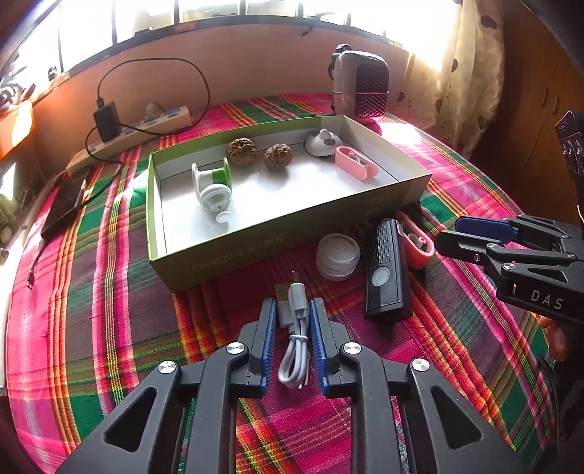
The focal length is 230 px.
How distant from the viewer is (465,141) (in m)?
0.566

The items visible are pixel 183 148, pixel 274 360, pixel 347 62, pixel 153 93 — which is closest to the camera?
pixel 274 360

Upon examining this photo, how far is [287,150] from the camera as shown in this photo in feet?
0.669

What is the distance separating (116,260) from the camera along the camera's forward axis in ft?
0.472

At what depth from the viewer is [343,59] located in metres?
0.241

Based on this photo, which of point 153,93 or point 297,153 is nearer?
point 297,153

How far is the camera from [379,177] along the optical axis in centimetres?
22.2

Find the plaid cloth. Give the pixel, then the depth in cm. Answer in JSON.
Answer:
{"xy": [109, 292], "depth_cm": 12.5}

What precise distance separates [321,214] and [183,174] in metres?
0.162

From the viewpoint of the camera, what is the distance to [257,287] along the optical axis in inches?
5.43

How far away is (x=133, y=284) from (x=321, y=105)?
460mm

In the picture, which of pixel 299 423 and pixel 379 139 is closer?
pixel 299 423

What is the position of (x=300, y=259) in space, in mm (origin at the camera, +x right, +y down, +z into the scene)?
(6, 8, 152)

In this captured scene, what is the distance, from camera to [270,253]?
14.6 cm

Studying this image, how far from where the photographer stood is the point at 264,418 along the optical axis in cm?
8.9

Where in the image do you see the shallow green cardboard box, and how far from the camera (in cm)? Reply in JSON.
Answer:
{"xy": [233, 255], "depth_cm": 13.0}

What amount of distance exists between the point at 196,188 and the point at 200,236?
0.038 m

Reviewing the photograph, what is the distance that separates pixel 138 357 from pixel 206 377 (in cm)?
8.0

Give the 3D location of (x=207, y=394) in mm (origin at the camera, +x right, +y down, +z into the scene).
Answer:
(-26, 44, 54)
